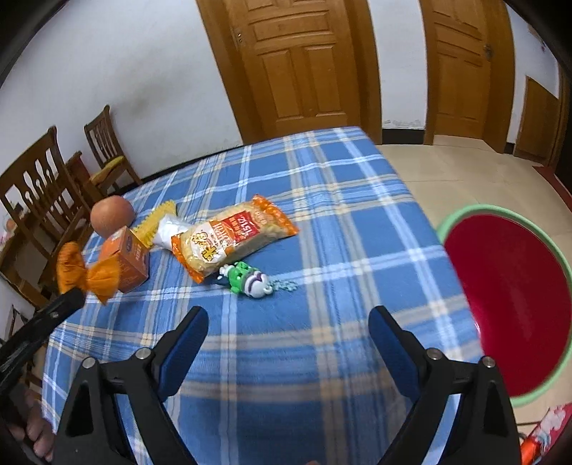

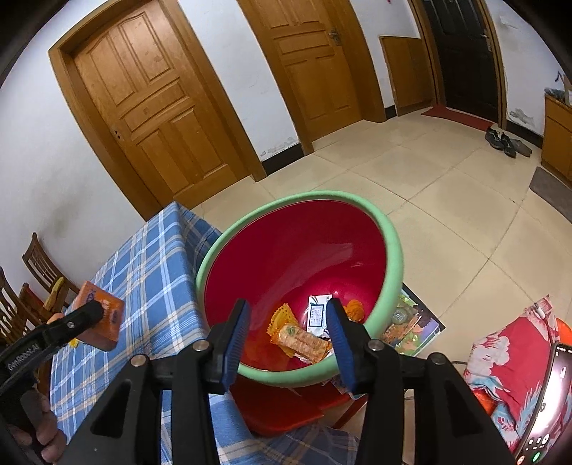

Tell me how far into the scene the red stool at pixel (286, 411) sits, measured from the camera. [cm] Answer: 21.7
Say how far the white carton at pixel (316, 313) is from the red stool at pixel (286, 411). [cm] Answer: 22.7
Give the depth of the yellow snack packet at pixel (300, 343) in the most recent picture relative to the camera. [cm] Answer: 34.7
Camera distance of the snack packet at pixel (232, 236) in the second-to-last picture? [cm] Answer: 17.2
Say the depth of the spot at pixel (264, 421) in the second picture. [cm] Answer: 17.3
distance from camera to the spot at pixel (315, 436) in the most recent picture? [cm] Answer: 20.5
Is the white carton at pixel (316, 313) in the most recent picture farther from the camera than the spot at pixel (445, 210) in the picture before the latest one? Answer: No
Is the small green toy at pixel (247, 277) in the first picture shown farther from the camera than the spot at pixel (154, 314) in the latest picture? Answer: No
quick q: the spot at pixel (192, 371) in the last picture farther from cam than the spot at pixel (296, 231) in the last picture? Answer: No
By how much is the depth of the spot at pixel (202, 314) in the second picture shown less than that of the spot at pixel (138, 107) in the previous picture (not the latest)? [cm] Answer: 85.6
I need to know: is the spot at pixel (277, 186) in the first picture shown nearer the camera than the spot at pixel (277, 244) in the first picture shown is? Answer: No
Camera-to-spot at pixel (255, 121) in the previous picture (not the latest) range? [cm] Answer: 141.3
